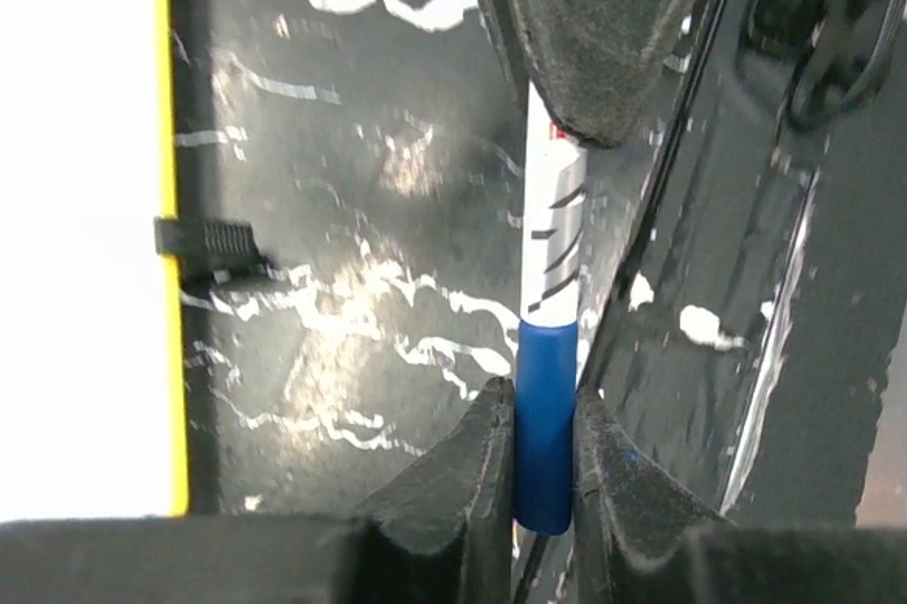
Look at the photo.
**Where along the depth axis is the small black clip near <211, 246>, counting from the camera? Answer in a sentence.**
Seen from the camera, the small black clip near <211, 246> lies at a depth of 8.8 in.

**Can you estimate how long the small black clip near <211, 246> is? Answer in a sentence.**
The physical length of the small black clip near <211, 246> comes to roughly 1.2 in.

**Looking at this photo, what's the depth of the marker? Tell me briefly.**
The marker sits 4.7 in from the camera.

